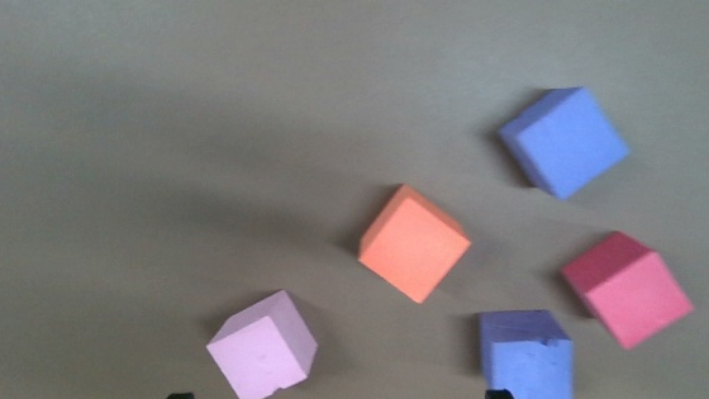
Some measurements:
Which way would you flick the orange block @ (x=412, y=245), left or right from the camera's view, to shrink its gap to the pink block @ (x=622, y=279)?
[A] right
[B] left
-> [A] right
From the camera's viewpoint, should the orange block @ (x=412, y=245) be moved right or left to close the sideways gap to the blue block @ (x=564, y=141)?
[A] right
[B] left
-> [A] right
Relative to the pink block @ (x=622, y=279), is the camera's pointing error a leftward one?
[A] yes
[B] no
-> [A] yes
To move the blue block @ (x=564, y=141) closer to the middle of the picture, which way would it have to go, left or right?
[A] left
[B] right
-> [A] left
